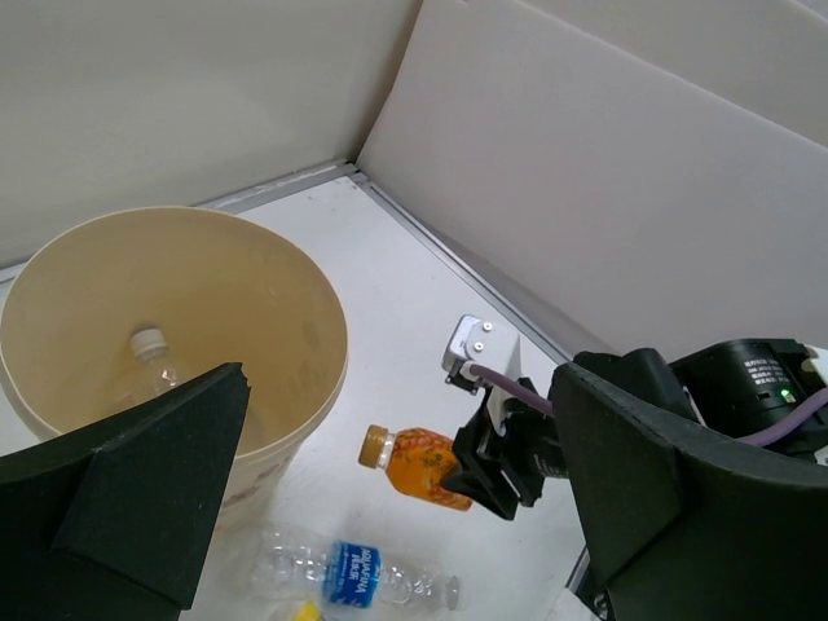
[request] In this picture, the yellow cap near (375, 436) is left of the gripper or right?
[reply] Left, judging by the image.
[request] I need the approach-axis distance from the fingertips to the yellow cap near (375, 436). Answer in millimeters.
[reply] 130mm ahead.
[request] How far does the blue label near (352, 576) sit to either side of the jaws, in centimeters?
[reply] Approximately 5.6cm to the left.
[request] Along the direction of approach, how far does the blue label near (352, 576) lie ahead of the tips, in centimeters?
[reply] 2.8cm from the fingertips.
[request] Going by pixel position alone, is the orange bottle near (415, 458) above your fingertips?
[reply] No.
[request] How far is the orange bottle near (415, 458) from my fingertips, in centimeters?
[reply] The gap is 33.2cm.
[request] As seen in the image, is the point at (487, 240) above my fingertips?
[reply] Yes.
